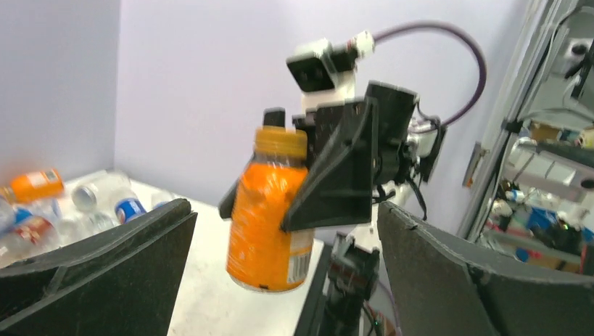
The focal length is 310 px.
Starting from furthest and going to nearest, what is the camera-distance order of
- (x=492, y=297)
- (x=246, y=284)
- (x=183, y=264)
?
(x=246, y=284)
(x=183, y=264)
(x=492, y=297)

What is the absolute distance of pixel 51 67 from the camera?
721 mm

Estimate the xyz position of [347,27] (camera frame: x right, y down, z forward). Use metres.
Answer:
(0.120, -0.337, 0.756)

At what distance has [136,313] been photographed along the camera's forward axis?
0.10 metres

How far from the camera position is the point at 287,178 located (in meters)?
0.22

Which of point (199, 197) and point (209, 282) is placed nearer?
point (209, 282)

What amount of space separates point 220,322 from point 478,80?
0.75 meters

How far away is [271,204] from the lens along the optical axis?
210 millimetres

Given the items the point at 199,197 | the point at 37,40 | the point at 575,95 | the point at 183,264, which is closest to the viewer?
the point at 183,264

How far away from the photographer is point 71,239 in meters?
0.57

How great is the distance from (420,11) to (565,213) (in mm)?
1065

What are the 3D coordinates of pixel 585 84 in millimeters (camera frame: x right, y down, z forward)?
(516, -149, 561)

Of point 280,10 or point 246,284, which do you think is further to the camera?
point 280,10

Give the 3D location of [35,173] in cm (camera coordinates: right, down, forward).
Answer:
(-61.0, 1.4, 71.5)

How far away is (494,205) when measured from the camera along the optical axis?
751 millimetres

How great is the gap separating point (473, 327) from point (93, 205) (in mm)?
824

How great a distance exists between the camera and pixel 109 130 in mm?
934

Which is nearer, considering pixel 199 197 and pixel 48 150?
pixel 48 150

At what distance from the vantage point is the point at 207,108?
870 mm

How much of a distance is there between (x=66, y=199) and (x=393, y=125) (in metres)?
0.79

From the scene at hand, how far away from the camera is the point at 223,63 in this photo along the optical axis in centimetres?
82.9

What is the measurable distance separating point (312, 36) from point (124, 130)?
0.63m

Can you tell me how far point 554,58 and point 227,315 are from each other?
0.78 metres
